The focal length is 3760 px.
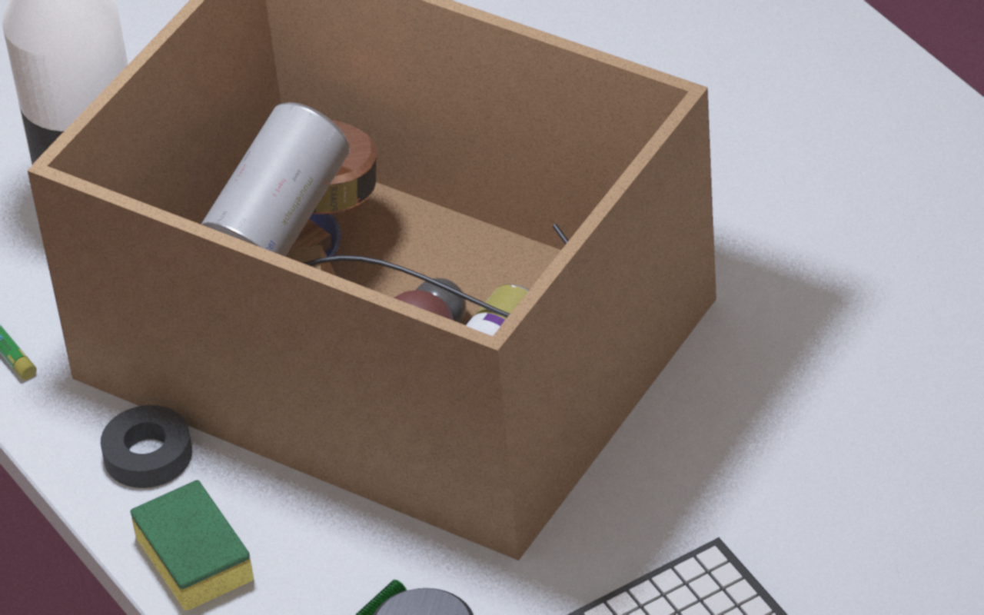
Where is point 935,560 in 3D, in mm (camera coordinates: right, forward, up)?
(318, 2699, -182)

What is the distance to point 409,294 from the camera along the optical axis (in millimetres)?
2815

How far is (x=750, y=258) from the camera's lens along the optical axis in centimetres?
292.9

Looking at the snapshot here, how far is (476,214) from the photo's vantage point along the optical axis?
2974mm

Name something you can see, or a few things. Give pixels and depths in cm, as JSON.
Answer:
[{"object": "sponge", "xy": [191, 544], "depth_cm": 271.9}]

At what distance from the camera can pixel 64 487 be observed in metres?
2.809

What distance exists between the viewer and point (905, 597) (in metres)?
2.677

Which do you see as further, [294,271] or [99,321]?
[99,321]

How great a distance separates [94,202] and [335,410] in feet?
0.755

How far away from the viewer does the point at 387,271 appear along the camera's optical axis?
9.654 ft

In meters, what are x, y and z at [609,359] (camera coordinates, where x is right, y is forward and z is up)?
(0.086, 2.751, -0.038)

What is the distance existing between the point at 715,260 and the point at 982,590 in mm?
390

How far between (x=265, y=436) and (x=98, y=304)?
159 millimetres

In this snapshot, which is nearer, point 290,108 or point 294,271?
point 294,271

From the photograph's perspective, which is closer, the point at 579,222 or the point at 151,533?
the point at 151,533

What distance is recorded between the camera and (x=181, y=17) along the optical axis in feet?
9.322

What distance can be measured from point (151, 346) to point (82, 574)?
1053 millimetres

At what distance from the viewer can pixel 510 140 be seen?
2890 mm
